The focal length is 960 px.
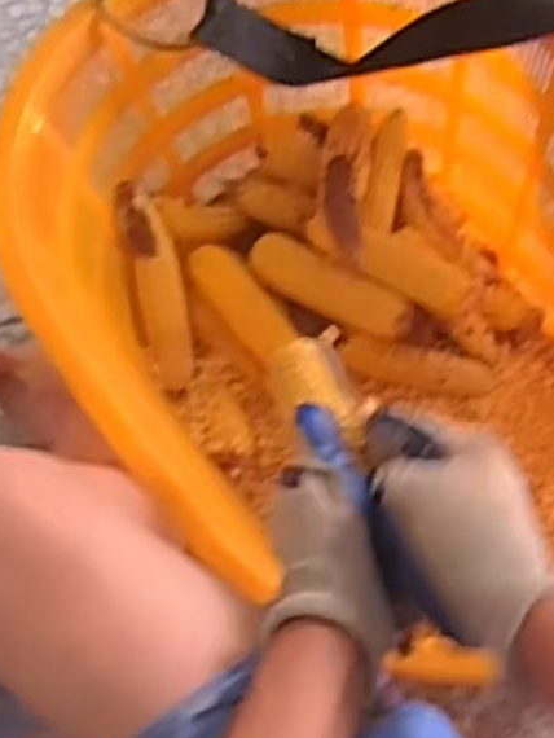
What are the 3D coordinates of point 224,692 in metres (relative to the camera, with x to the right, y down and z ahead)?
(-0.022, 0.141, 0.412)

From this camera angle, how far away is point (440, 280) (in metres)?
0.879

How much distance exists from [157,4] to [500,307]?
40.4 centimetres

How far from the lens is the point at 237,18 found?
843mm

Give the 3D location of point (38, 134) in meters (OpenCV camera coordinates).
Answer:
(-0.179, -0.178, 0.796)

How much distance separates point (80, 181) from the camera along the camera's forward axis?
84.0 centimetres

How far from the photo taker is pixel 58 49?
809 millimetres

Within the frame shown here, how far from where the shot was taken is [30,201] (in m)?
0.772

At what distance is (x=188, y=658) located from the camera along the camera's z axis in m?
0.431

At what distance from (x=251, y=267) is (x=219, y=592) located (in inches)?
20.91

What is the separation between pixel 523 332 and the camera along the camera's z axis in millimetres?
972

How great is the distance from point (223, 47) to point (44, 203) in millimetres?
209

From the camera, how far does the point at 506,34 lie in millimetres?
788

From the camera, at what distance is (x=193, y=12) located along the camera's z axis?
0.864m

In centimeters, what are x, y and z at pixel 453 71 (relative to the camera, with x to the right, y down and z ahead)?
(16.4, -26.8, 88.5)
